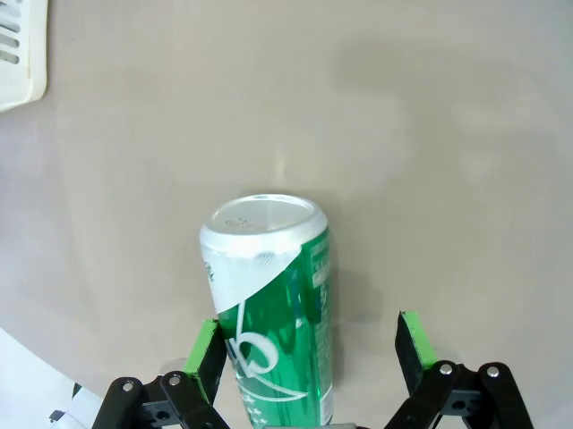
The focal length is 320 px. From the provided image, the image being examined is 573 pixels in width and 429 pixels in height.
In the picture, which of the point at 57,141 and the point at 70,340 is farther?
the point at 70,340

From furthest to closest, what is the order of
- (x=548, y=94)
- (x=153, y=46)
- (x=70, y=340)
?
(x=70, y=340)
(x=153, y=46)
(x=548, y=94)

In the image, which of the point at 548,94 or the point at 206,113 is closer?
the point at 548,94

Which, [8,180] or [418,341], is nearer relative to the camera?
[418,341]

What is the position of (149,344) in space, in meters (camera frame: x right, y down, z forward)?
(-0.112, 0.103, 0.238)

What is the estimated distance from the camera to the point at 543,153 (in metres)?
0.111

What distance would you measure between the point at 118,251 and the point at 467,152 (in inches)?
8.75

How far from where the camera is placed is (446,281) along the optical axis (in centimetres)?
14.7

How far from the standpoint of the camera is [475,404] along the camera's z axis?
81mm

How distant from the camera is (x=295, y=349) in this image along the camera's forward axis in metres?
0.130

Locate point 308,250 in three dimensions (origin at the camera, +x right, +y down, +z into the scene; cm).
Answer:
(0.9, 1.1, 12.0)

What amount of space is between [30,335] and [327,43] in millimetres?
515

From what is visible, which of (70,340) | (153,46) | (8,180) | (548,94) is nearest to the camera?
(548,94)

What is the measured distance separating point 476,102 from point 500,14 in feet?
0.145

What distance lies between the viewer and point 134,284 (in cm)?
21.5

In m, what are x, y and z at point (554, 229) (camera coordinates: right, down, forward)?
(0.134, 0.005, 0.120)

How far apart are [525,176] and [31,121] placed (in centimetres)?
33.1

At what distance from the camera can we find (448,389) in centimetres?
8.0

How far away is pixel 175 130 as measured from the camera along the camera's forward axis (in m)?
0.161

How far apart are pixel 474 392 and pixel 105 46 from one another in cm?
24.6

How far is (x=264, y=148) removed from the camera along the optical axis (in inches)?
5.93

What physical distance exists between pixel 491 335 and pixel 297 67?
0.176m

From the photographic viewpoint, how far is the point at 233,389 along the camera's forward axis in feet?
0.741
